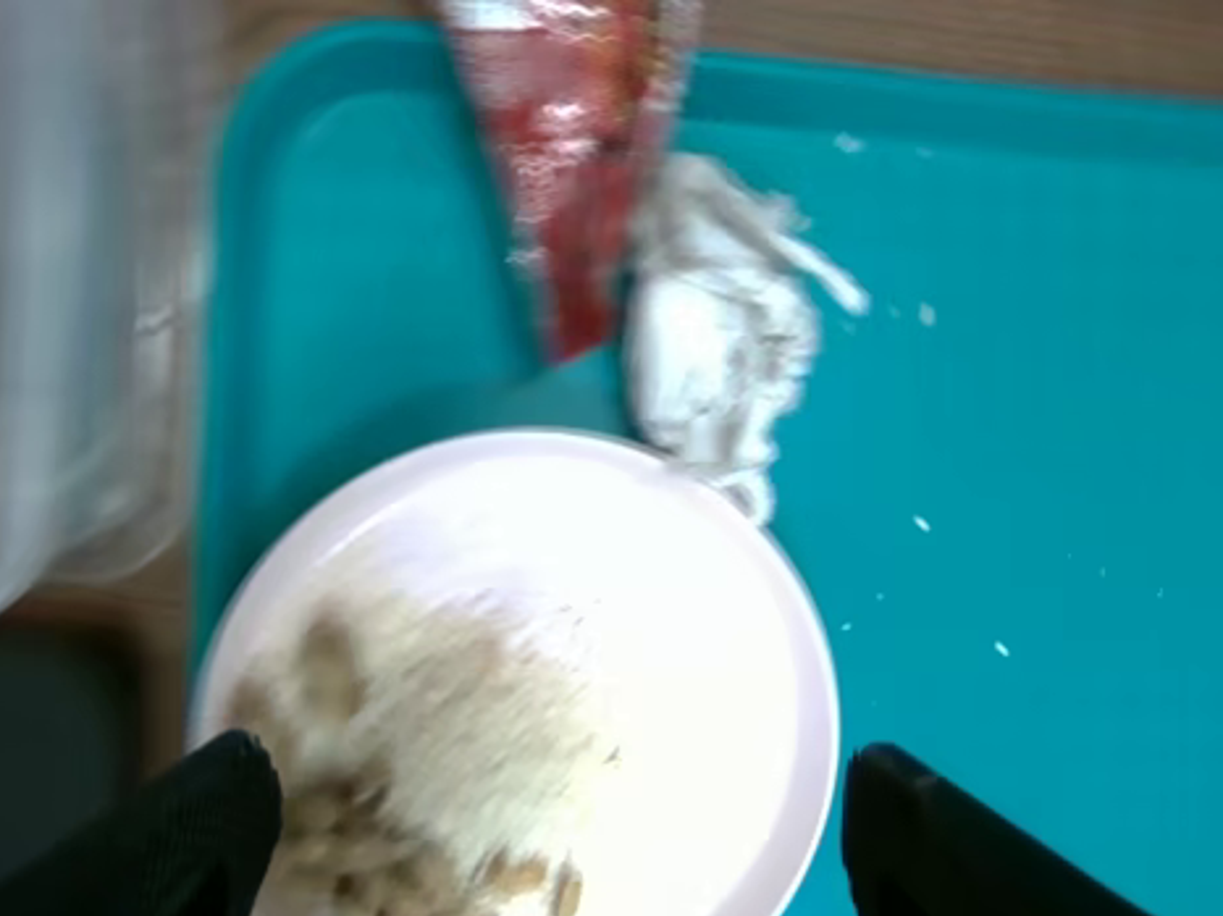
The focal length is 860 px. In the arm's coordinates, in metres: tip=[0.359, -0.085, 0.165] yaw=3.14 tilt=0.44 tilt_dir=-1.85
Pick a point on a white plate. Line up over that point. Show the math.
White plate: at (607, 534)
Spot straight below the gripper: (487, 572)
Error right in the image ≈ 0.036 m
Error up in the image ≈ 0.011 m
Image right, in the arm's axes = (cos(yaw), sin(yaw)) = (cos(3.14), sin(3.14)) = (-1.000, 0.002)
Image up, in the arm's axes = (-sin(yaw), cos(yaw)) = (-0.002, -1.000)
Move = error right × image right + error up × image up = 0.036 × (-1.000, 0.002) + 0.011 × (-0.002, -1.000) = (-0.036, -0.011) m
Goal = tip + move = (0.359, -0.085) + (-0.036, -0.011) = (0.323, -0.096) m
Distance to move = √((-0.036)² + (-0.011)²) = 0.038 m
Lined up to begin with (within 0.02 m)? 0.038 ≥ 0.02, so no
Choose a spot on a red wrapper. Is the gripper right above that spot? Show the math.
Red wrapper: at (573, 66)
Spot straight below the gripper: (487, 572)
Error right in the image ≈ 0.021 m
Error up in the image ≈ 0.138 m
Image right, in the arm's axes = (cos(yaw), sin(yaw)) = (cos(3.14), sin(3.14)) = (-1.000, 0.002)
Image up, in the arm's axes = (-sin(yaw), cos(yaw)) = (-0.002, -1.000)
Move = error right × image right + error up × image up = 0.021 × (-1.000, 0.002) + 0.138 × (-0.002, -1.000) = (-0.021, -0.138) m
Goal = tip + move = (0.359, -0.085) + (-0.021, -0.138) = (0.338, -0.223) m
Distance to move = √((-0.021)² + (-0.138)²) = 0.140 m
Lined up (within 0.02 m)? 0.140 ≥ 0.02, so no
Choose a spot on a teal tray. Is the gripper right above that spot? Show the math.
Teal tray: at (1103, 392)
Spot straight below the gripper: (487, 572)
Error right in the image ≈ 0.207 m
Error up in the image ≈ 0.057 m
Image right, in the arm's axes = (cos(yaw), sin(yaw)) = (cos(3.14), sin(3.14)) = (-1.000, 0.002)
Image up, in the arm's axes = (-sin(yaw), cos(yaw)) = (-0.002, -1.000)
Move = error right × image right + error up × image up = 0.207 × (-1.000, 0.002) + 0.057 × (-0.002, -1.000) = (-0.207, -0.057) m
Goal = tip + move = (0.359, -0.085) + (-0.207, -0.057) = (0.152, -0.142) m
Distance to move = √((-0.207)² + (-0.057)²) = 0.215 m
Lined up (within 0.02 m)? 0.215 ≥ 0.02, so no
